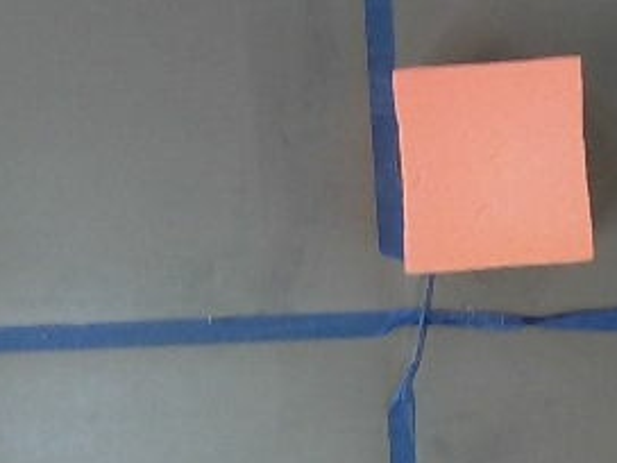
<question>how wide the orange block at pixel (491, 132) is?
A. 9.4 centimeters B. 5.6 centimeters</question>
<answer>B</answer>
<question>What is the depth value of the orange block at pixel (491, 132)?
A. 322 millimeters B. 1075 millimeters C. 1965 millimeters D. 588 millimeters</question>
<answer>A</answer>
